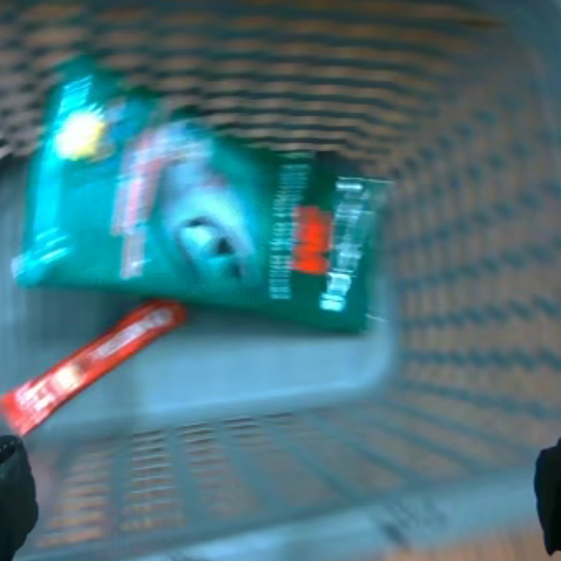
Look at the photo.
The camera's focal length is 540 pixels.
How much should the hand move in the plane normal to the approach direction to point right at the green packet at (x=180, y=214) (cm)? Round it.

left: 8 and down: 5

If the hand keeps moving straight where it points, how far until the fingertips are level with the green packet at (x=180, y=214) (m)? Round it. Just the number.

0.28

